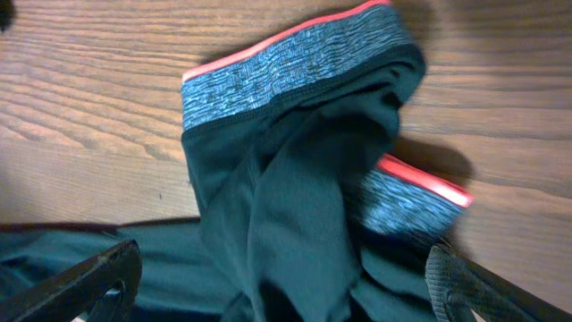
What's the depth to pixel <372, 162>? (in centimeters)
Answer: Roughly 17.3 cm from the viewpoint.
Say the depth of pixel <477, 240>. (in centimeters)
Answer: Roughly 19.3 cm from the viewpoint.
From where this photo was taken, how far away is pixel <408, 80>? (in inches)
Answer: Looks like 6.6 in.
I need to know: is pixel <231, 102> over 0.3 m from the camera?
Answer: No.
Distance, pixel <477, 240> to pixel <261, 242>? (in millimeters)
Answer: It's about 145 mm.
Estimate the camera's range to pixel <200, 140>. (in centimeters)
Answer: I'd estimate 20.6 cm.
